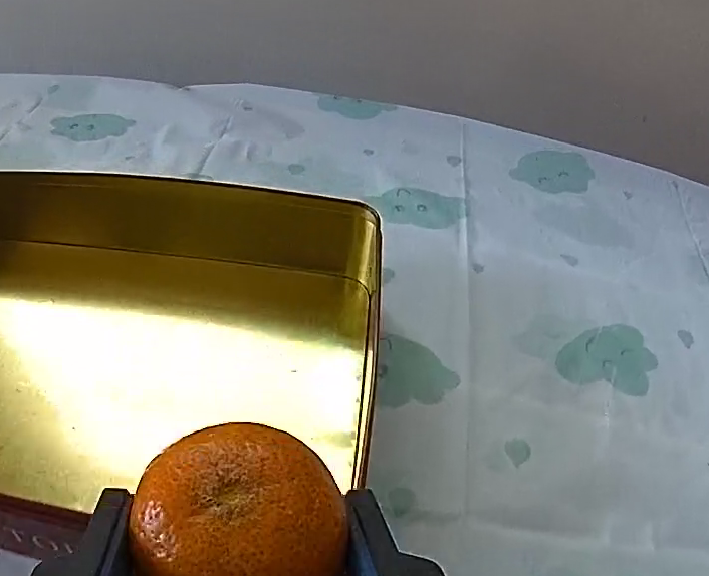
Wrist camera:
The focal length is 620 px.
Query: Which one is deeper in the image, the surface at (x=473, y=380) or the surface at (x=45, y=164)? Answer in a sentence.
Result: The surface at (x=45, y=164) is farther.
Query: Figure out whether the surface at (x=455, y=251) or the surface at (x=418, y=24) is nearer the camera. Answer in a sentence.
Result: That would be the surface at (x=455, y=251).
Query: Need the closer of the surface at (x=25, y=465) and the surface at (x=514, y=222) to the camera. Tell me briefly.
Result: Should be the surface at (x=25, y=465).
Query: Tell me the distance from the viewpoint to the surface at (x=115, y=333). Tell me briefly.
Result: Close to 27.6 centimeters.
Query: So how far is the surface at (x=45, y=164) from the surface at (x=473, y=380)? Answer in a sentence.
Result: That's roughly 31.3 centimeters.
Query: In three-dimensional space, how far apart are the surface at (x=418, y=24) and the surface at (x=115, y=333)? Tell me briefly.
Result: Looks like 42.3 centimeters.
